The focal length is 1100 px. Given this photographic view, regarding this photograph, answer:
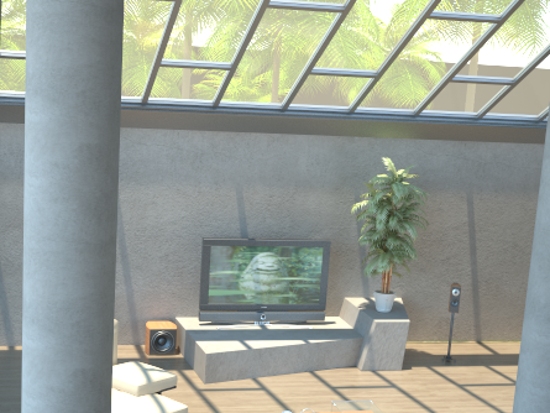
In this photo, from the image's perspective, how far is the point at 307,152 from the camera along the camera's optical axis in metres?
13.5

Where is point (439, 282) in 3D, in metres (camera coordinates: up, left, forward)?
(-0.99, -2.12, 14.19)

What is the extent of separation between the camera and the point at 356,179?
1368 cm

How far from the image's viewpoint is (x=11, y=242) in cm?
1271

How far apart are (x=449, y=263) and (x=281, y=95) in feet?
12.5

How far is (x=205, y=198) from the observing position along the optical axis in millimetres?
13223

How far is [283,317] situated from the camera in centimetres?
1329

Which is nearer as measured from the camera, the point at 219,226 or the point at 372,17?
the point at 372,17

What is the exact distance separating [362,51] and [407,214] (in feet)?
9.24

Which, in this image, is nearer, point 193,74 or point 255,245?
point 193,74

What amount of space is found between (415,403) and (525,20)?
414 centimetres

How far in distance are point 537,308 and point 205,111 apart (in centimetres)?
716

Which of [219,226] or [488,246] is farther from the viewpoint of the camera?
[488,246]

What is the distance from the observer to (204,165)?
13.2 meters

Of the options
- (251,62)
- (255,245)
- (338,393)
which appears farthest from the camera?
(255,245)

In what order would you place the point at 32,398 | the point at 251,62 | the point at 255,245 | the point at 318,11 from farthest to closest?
the point at 255,245 > the point at 251,62 > the point at 318,11 > the point at 32,398

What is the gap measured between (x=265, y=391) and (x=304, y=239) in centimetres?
221

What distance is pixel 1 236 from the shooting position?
12.7 m

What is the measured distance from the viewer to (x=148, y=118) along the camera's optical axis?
11.8 metres

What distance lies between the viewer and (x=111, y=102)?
4.36m

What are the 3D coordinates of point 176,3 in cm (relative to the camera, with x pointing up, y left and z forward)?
(176, 86, 969)

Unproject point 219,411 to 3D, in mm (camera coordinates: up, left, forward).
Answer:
(-2094, 570, 11095)

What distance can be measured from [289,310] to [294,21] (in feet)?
14.1
